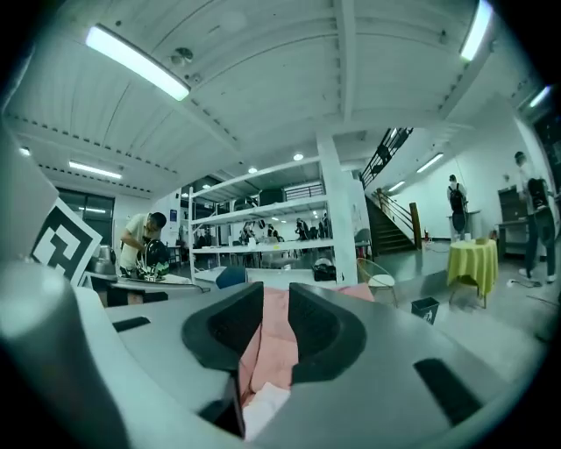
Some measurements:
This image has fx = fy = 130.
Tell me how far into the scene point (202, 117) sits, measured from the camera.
1326 mm.
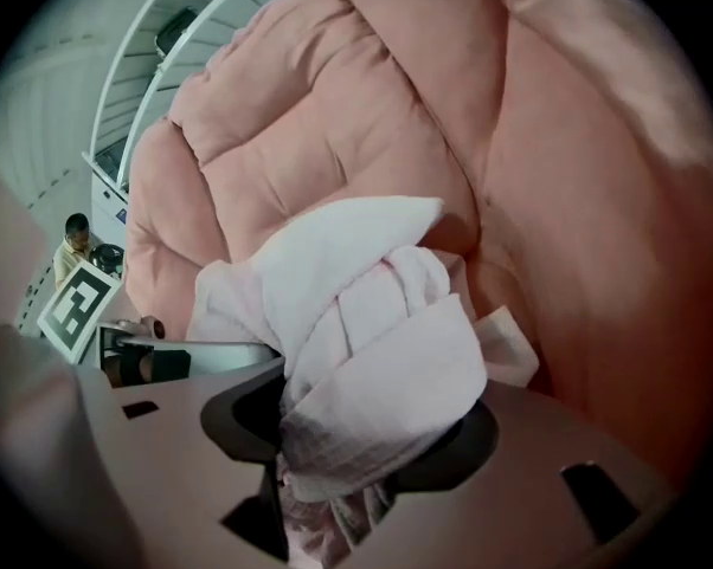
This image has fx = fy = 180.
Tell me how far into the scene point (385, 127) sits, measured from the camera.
128 mm.
